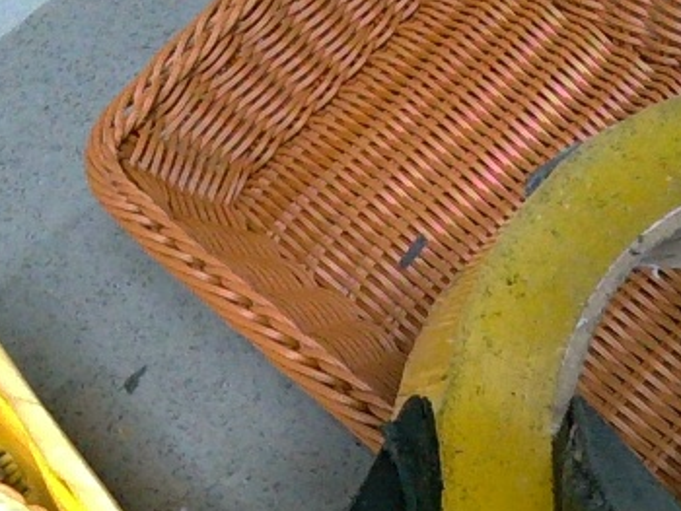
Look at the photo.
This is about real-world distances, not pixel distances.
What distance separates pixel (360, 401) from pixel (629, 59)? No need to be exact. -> The distance from pixel (360, 401) to pixel (629, 59) is 20 cm.
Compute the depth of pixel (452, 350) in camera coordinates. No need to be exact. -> The range from the camera to pixel (452, 350) is 9 cm.
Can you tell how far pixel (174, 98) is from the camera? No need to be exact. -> The distance between the lens and pixel (174, 98) is 31 cm.
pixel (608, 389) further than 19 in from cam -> Nope
